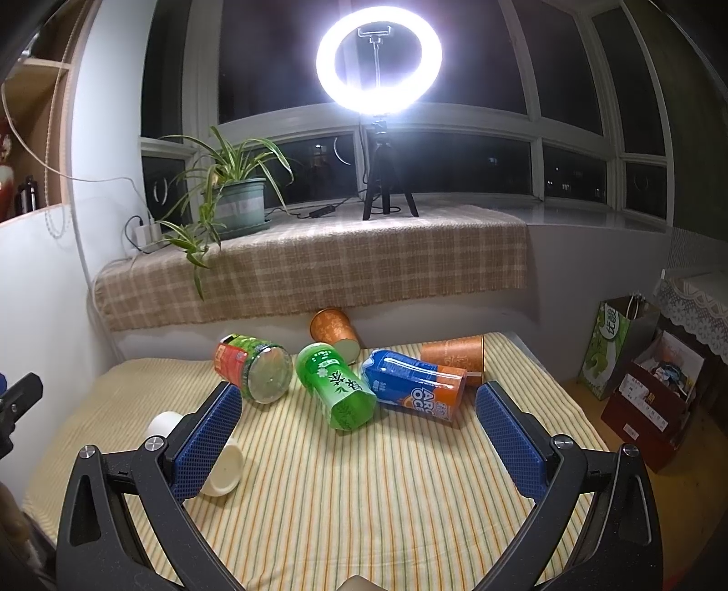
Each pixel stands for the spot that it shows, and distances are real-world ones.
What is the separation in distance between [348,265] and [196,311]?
29.8cm

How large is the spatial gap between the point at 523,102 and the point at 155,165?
165.8 cm

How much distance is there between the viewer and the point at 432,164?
3.615 feet

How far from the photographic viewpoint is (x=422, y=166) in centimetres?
110.2

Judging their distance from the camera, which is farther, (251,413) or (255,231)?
(255,231)

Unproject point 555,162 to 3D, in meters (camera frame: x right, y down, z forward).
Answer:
(1.025, -0.729, 1.056)

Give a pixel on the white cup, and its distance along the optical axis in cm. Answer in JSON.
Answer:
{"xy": [225, 468], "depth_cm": 22.0}

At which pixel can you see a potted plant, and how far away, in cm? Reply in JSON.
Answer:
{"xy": [236, 204], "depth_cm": 51.3}

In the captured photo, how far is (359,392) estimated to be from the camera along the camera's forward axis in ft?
0.96

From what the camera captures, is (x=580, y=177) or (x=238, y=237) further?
(x=580, y=177)

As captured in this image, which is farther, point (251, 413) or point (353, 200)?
point (353, 200)

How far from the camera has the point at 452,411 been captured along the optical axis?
0.901 ft

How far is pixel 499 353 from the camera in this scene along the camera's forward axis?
1.335ft

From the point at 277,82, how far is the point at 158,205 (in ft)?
2.38

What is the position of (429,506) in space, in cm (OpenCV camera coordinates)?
(6.6, 19.0, 20.4)

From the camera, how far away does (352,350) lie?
1.383 feet

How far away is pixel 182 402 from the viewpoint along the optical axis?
35.4cm

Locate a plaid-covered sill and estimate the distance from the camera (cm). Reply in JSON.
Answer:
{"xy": [319, 267], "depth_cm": 44.6}

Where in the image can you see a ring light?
[377, 64]

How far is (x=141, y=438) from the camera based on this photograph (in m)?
0.27

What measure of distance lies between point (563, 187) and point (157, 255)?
1739 mm
